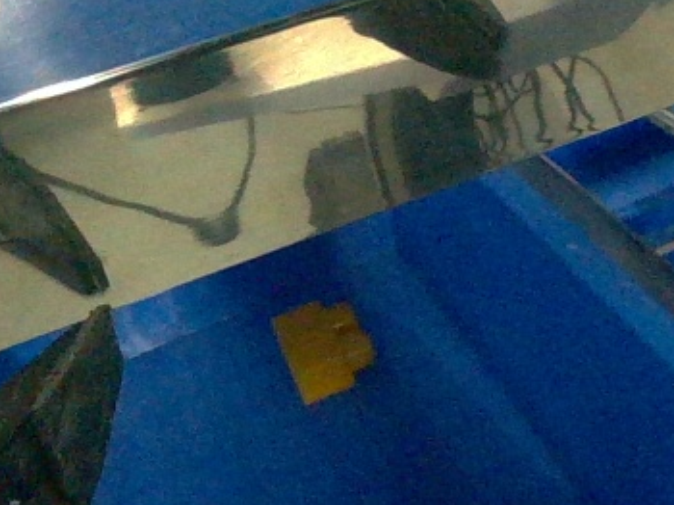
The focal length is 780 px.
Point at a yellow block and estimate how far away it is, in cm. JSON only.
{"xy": [324, 345], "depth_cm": 54.9}
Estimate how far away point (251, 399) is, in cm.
55.6
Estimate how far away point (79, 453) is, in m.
0.089
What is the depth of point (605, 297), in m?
0.348
